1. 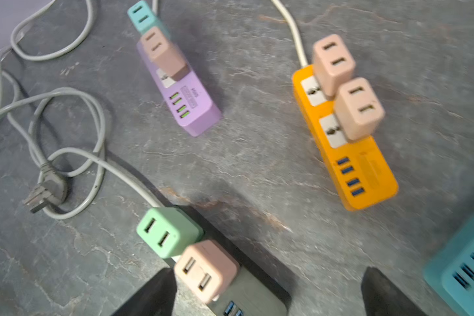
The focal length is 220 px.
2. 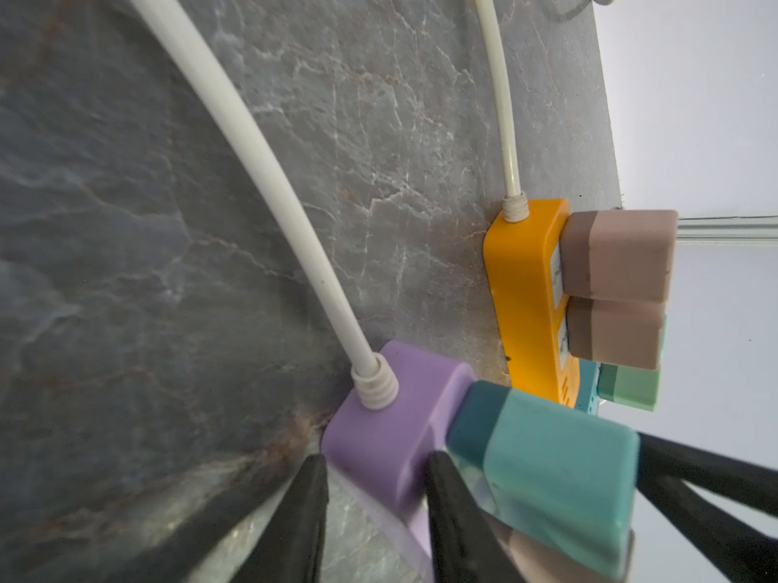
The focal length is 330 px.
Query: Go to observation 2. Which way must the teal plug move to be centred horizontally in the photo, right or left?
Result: left
